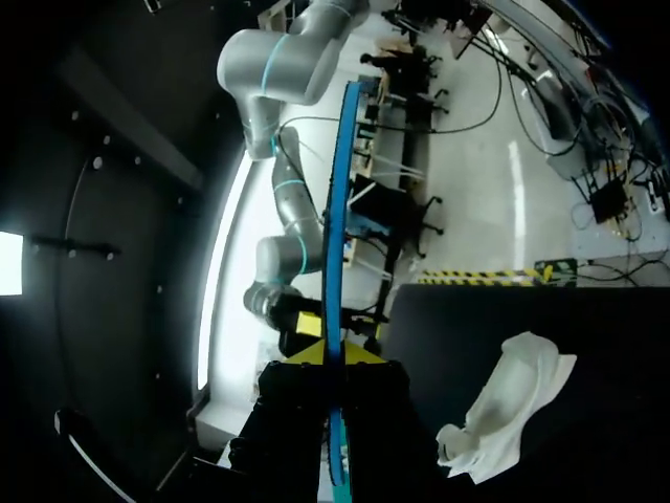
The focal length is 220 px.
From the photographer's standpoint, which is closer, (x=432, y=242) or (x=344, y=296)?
(x=432, y=242)

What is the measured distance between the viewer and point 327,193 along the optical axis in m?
3.221

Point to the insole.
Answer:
[333,241]

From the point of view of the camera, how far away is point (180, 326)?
272.0cm

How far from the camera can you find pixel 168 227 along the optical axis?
94.52 inches

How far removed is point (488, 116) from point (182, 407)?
539.4 cm

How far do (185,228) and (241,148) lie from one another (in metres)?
1.428

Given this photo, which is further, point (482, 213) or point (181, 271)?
point (181, 271)

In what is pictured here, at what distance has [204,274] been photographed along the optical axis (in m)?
2.476

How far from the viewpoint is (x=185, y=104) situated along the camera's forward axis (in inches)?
75.81

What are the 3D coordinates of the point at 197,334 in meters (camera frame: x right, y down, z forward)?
(-1.838, 1.032, 2.398)

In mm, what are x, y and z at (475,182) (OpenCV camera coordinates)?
(1165, -617, 1497)

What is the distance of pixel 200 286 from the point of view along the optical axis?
251.8cm

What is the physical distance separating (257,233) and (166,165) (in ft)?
5.507

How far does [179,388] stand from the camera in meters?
2.518

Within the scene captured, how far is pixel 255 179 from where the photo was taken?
3.187m

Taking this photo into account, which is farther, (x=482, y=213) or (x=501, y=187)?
(x=482, y=213)

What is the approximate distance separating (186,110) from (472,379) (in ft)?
11.908
